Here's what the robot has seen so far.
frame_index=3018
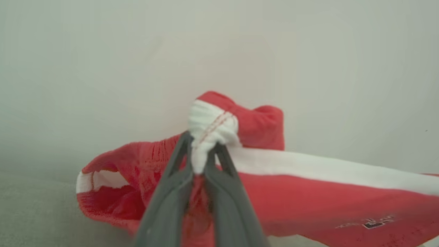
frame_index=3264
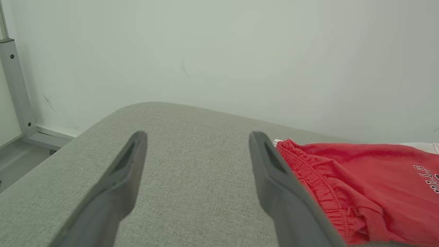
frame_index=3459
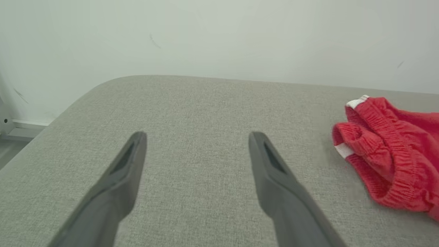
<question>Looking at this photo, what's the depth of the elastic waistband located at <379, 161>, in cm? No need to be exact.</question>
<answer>23 cm</answer>
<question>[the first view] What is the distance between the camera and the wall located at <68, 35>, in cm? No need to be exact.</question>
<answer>26 cm</answer>
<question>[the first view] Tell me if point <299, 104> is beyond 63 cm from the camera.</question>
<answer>no</answer>
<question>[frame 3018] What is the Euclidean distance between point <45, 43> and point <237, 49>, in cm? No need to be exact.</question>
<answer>23 cm</answer>
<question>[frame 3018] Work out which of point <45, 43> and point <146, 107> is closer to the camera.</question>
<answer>point <45, 43></answer>
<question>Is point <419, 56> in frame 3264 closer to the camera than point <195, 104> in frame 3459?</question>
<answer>no</answer>
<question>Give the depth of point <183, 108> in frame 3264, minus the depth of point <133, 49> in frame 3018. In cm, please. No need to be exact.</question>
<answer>18 cm</answer>
